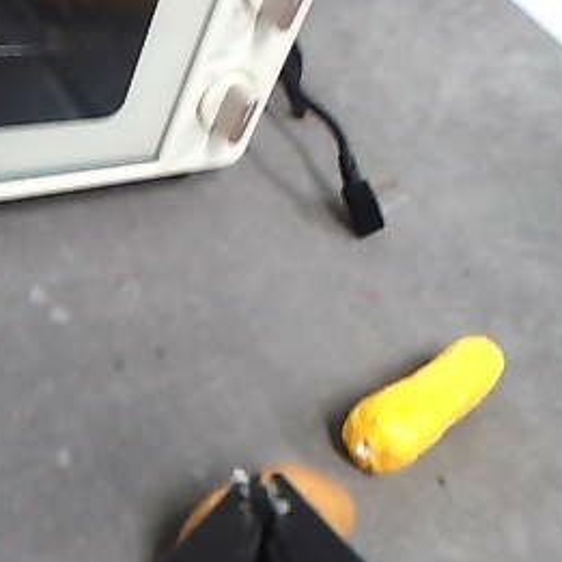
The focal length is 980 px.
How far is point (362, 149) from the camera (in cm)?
72.2
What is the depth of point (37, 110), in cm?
48.1
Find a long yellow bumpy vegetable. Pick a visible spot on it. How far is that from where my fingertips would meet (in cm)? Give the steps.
Where the fingertips would meet: at (269, 544), depth: about 12.3 cm
Long yellow bumpy vegetable: at (405, 416), depth: about 49.7 cm
Forward = object depth - fingertip depth = 49.7 - 12.3 = 37.4 cm
Right of the fingertips: about 7.2 cm
Down from the fingertips: about 2.5 cm
Total distance = sqrt(forward^2 + right^2 + down^2) = sqrt(37.4^2 + 7.2^2 + 2.5^2) = 38.2 cm
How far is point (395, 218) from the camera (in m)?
0.68
